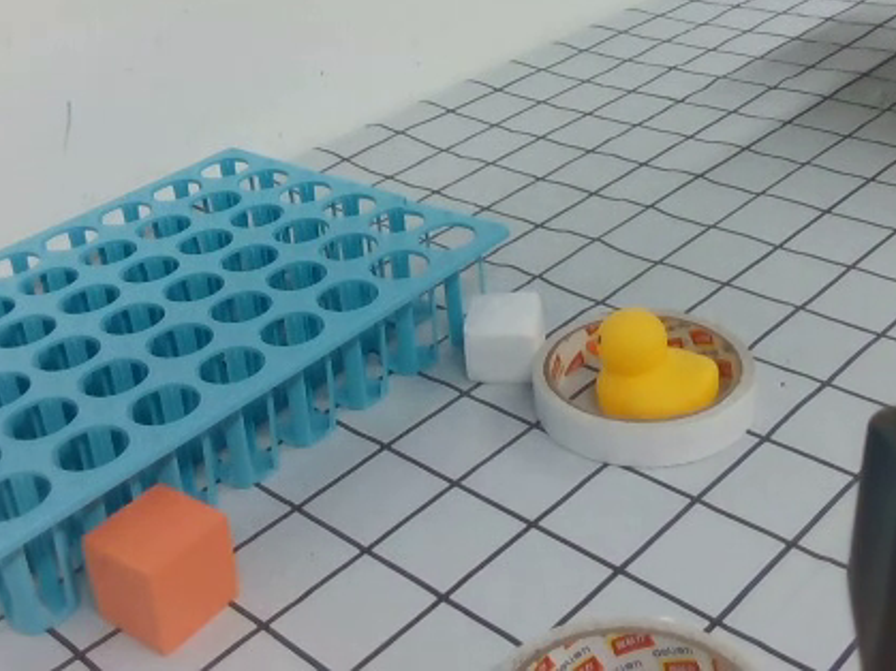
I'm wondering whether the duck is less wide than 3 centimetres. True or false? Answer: false
